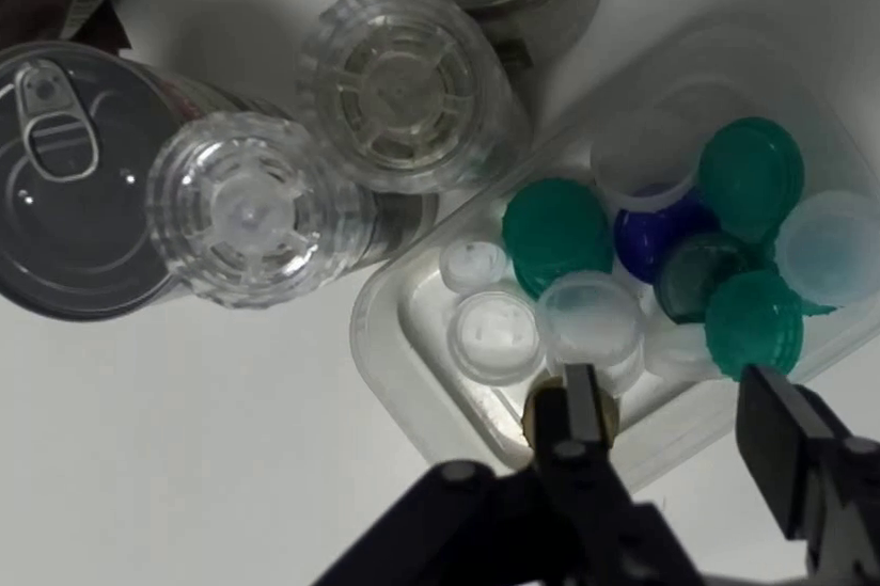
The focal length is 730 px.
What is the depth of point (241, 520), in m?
0.33
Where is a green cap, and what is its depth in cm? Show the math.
Position in the image: (750, 159)
Endpoints: (715, 211), (791, 135)
Size in pixels = √((791 − 715)² + (211 − 135)²) = 107 px
Physical size ≈ 3.9 cm
Distance = focal length × physical size / size in pixels = 730 × 3.9 / 107 = 26.6 cm
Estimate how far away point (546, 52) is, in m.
0.27
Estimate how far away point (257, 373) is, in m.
0.32
